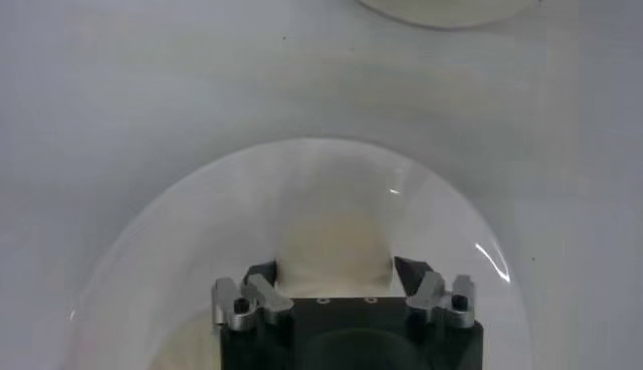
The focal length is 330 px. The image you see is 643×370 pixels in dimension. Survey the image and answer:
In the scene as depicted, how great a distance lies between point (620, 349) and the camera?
0.29 meters

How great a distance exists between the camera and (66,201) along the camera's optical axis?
0.21 m

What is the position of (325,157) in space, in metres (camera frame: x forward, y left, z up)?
(0.220, -0.001, 0.022)

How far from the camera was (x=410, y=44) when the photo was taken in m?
0.27

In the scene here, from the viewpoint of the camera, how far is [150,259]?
0.20 m

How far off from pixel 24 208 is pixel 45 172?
0.03 metres

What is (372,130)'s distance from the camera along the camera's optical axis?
25.6 centimetres

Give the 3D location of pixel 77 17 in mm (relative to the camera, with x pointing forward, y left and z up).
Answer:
(221, 166, 117)

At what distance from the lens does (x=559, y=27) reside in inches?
11.48

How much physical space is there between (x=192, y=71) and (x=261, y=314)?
175 mm

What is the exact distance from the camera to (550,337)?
278 mm

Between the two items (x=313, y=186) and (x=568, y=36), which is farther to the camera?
(x=568, y=36)

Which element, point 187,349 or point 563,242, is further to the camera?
point 563,242

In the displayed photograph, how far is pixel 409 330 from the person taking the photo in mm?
145

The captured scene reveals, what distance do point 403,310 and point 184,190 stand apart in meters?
0.14

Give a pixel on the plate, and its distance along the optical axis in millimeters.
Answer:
[151,261], 204 millimeters

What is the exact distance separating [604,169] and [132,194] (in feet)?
1.28

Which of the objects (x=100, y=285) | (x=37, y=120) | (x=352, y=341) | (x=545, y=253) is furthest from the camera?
(x=545, y=253)
